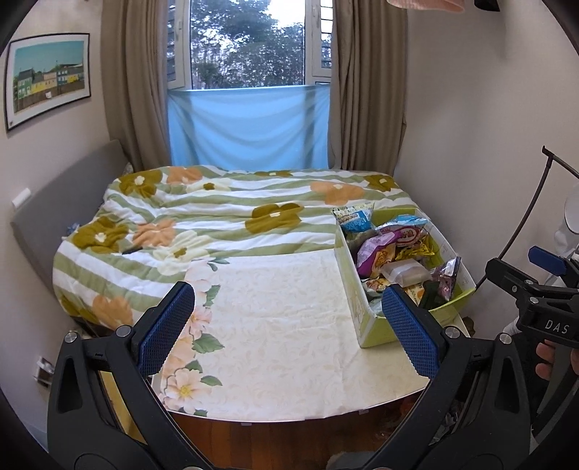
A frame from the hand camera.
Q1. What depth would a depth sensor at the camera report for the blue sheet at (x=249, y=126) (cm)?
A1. about 151.2 cm

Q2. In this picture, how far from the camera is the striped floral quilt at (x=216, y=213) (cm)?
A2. about 107.0 cm

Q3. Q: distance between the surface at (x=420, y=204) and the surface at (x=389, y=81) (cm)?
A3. about 87.7 cm

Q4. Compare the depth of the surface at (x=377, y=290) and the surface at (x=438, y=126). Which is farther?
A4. the surface at (x=438, y=126)

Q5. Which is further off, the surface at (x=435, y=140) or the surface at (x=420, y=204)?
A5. the surface at (x=420, y=204)

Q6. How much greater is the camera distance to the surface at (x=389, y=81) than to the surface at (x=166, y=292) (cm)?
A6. about 50.9 cm

